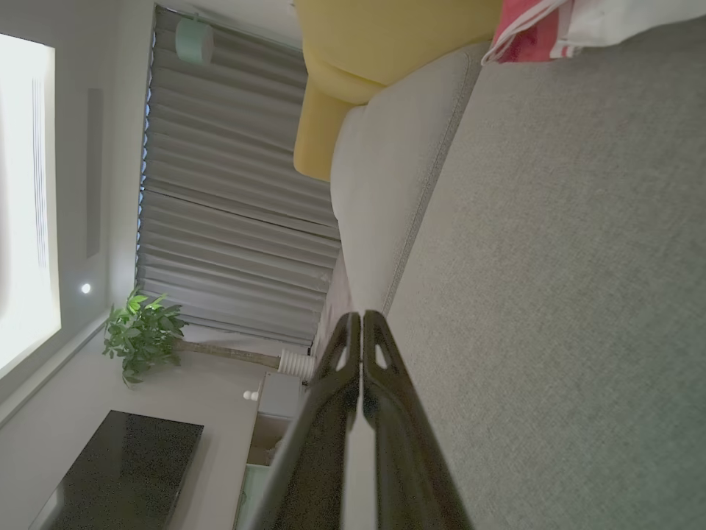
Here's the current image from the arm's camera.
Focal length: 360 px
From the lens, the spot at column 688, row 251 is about 122 millimetres away.
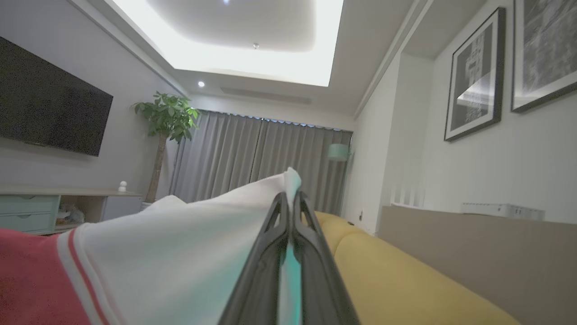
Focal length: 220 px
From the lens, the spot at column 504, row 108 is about 974 millimetres away.
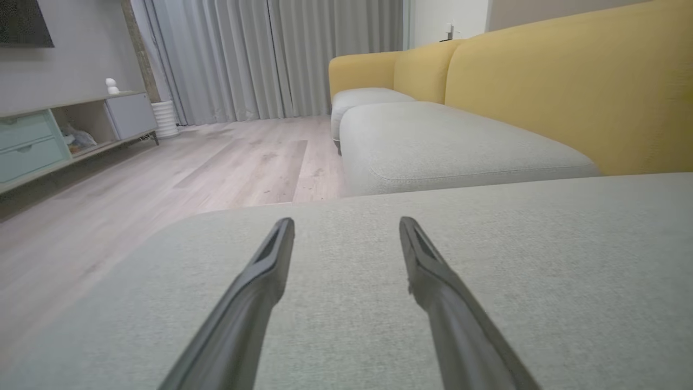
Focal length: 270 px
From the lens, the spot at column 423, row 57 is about 1754 millimetres away.
